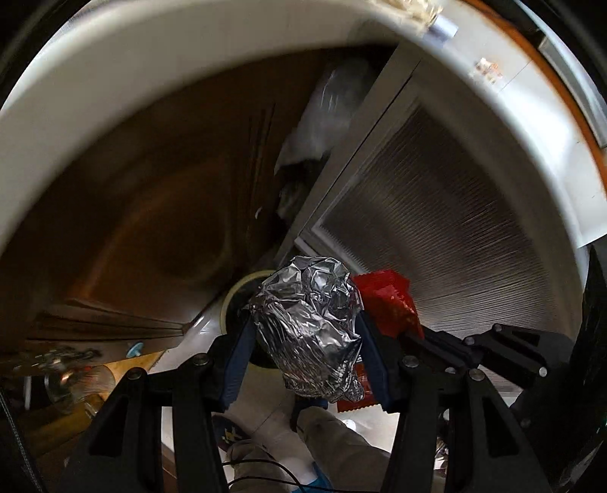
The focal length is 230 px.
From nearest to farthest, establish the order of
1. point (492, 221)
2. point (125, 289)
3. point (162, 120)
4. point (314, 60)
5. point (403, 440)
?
point (403, 440)
point (162, 120)
point (314, 60)
point (492, 221)
point (125, 289)

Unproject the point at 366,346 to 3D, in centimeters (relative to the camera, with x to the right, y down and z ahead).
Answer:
(3.0, 4.2, 10.1)

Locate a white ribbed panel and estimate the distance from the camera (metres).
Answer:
(436,235), 0.221 metres

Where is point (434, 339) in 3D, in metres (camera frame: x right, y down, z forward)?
(0.088, 0.056, 0.130)

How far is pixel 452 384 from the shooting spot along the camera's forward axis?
0.063 metres

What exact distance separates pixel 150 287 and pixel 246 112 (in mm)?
210

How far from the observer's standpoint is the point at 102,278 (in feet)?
0.420

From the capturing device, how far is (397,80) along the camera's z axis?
11.5 centimetres

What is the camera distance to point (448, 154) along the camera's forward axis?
141mm

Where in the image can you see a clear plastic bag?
[329, 110]

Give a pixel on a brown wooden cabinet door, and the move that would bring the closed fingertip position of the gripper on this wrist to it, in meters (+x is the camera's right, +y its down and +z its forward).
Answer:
[151, 209], offset (-0.103, -0.067, 0.005)

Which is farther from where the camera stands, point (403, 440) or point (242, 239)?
point (242, 239)

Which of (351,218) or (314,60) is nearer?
(314,60)

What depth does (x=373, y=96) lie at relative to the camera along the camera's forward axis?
14.2 cm

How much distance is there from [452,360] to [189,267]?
1.020ft

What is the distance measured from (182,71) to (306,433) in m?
0.696

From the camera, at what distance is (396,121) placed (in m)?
0.151

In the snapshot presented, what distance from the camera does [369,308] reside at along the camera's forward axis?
144 millimetres

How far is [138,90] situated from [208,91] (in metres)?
0.041

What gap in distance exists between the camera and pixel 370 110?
0.156 metres
